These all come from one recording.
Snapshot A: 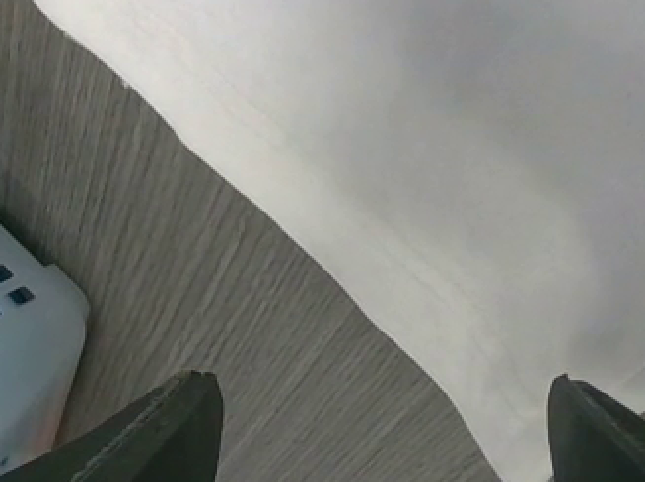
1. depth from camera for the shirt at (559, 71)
0.138 m
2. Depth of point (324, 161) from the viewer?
0.183 m
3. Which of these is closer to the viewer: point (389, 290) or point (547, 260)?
point (547, 260)
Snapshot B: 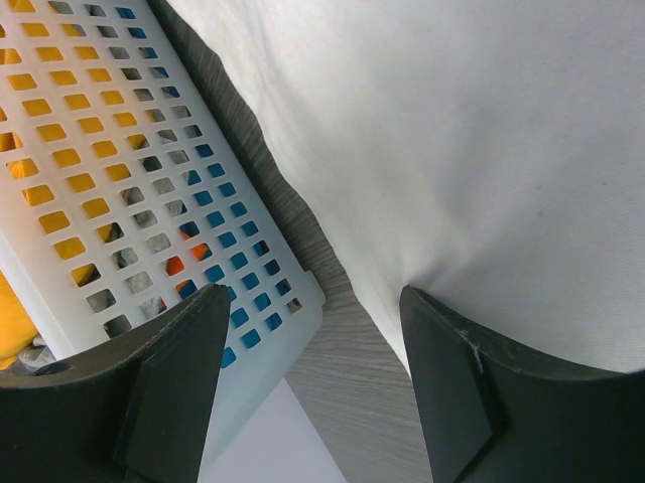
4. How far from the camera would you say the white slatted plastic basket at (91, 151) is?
0.148 m
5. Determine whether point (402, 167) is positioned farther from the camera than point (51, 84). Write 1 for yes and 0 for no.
0
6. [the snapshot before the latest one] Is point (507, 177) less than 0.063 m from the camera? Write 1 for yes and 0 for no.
0
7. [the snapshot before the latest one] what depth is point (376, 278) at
0.188 m
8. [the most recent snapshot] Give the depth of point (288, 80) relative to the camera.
0.145 m
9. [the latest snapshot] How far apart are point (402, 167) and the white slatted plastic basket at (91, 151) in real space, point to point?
0.116 m
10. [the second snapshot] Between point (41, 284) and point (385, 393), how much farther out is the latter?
0.086 m
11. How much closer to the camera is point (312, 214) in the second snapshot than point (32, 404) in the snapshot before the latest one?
0.081 m
